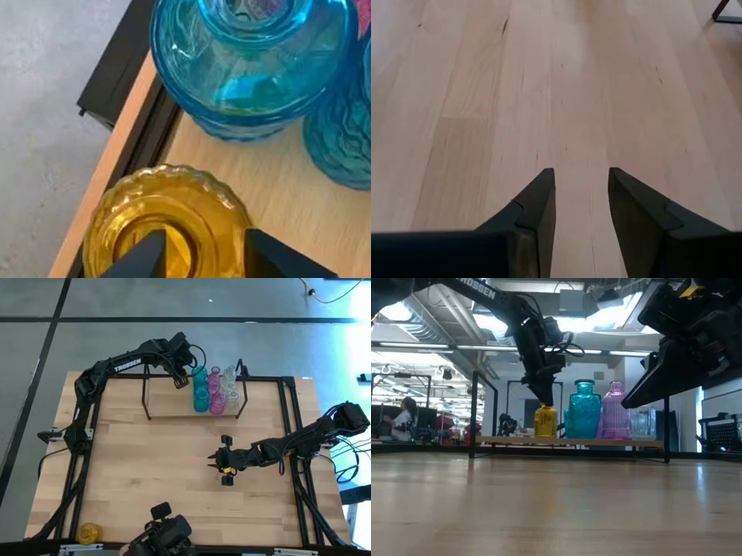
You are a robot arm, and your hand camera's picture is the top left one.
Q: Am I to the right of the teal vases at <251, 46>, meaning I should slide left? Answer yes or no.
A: No
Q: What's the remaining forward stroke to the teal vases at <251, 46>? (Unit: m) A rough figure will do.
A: 0.02 m
